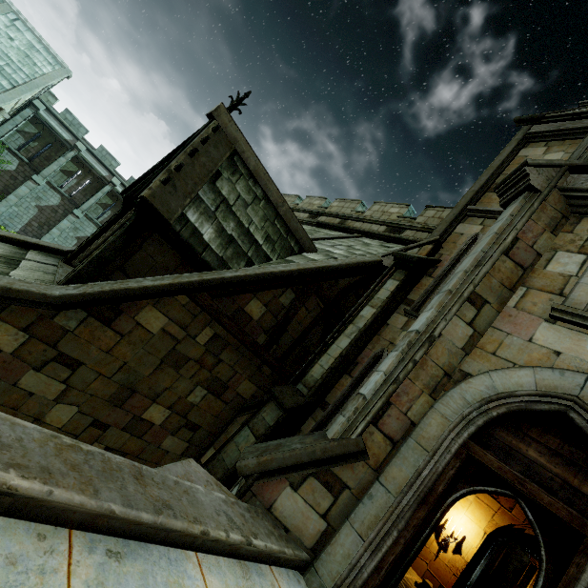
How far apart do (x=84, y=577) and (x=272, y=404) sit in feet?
18.5

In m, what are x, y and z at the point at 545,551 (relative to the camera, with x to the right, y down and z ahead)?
(2.67, 2.73, 3.26)

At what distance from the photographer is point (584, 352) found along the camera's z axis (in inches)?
162

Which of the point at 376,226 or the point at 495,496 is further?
the point at 376,226

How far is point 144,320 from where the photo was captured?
20.8ft

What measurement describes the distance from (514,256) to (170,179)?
666 cm

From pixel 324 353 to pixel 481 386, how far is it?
4100 millimetres

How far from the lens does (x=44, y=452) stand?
2.23m

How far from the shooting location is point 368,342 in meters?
8.12

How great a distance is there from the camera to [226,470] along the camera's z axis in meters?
6.77

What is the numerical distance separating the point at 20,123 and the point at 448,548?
37.3m

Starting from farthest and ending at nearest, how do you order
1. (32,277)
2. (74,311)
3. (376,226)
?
(376,226)
(32,277)
(74,311)

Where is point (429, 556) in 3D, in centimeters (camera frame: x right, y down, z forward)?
(396, 767, 897)

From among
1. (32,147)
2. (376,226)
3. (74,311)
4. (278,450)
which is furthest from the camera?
(32,147)

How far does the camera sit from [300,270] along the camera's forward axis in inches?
310

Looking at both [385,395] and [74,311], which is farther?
[74,311]

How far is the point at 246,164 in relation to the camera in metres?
8.34

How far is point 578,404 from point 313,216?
1573 centimetres

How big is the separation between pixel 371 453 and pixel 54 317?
5.83 m

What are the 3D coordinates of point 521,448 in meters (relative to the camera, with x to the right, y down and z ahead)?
(2.88, 1.95, 3.88)

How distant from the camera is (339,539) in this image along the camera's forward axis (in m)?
4.11

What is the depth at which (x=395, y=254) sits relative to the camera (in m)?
8.56

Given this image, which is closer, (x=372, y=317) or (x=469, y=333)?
(x=469, y=333)
